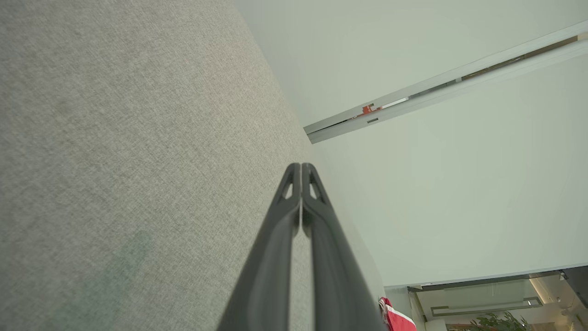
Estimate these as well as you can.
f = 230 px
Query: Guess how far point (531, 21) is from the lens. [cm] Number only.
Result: 51.6
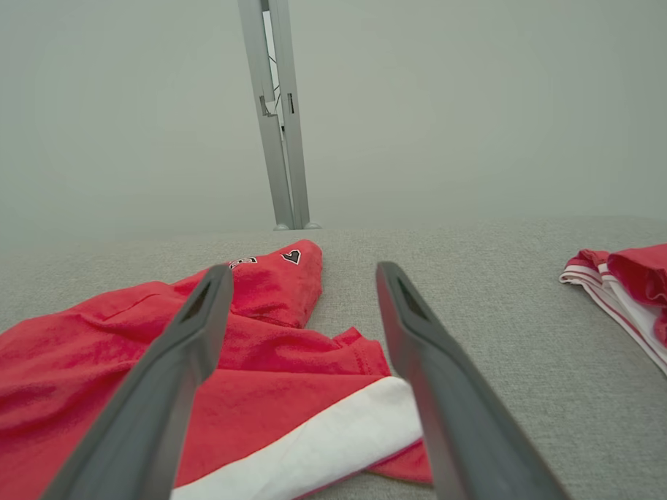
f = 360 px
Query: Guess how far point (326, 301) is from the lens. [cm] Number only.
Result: 31.6
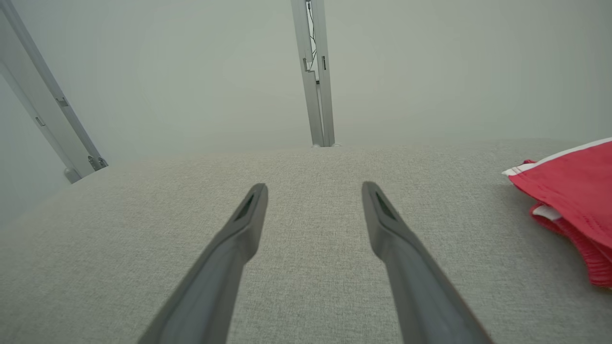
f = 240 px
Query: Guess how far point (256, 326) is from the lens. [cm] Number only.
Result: 18.9
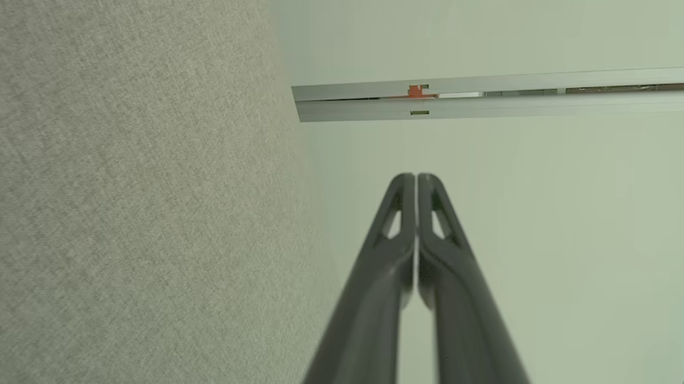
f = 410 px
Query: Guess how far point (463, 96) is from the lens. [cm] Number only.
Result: 70.2
